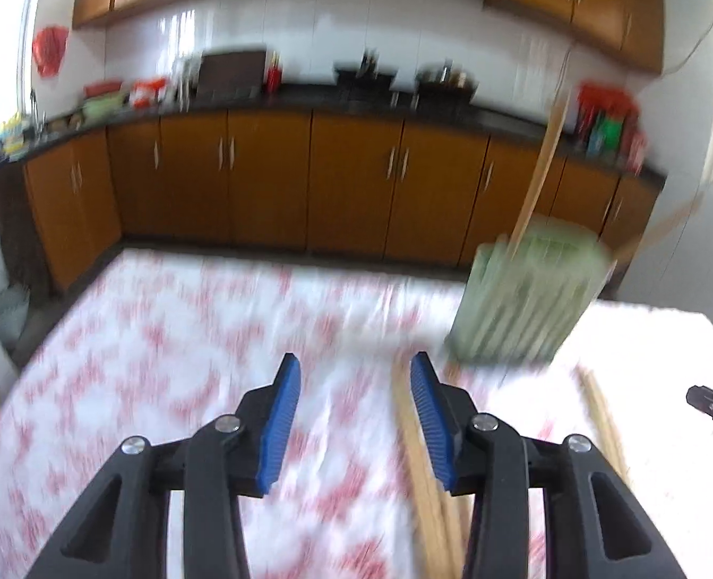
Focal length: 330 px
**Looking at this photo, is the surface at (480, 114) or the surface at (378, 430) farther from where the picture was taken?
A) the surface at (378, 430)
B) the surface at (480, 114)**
B

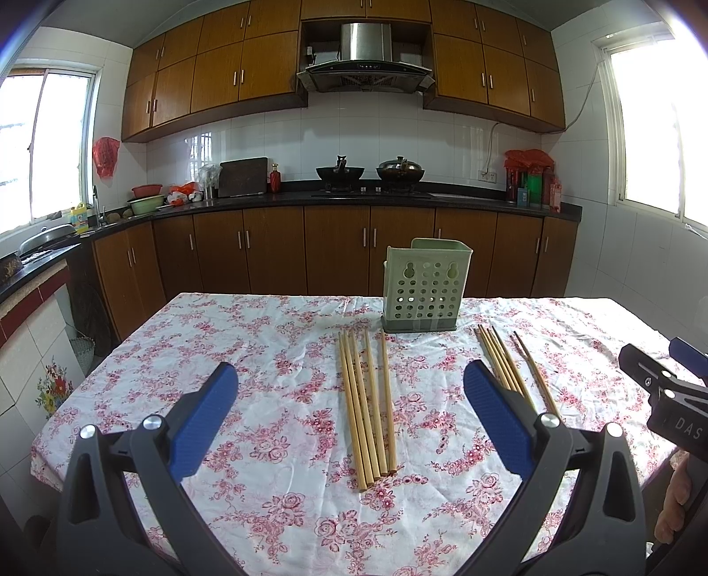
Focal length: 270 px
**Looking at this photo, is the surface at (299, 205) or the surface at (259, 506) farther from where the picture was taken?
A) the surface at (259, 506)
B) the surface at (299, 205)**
B

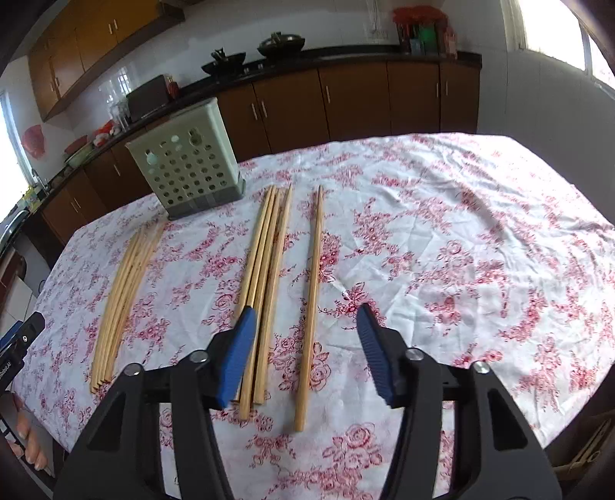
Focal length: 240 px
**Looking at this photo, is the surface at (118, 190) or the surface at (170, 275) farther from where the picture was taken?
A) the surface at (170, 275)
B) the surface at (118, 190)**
B

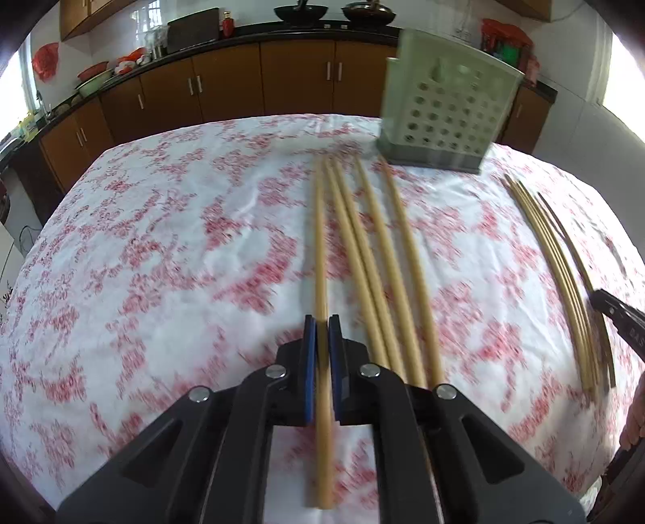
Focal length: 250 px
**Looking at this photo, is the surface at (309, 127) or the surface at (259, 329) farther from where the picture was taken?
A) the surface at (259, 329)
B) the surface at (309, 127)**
B

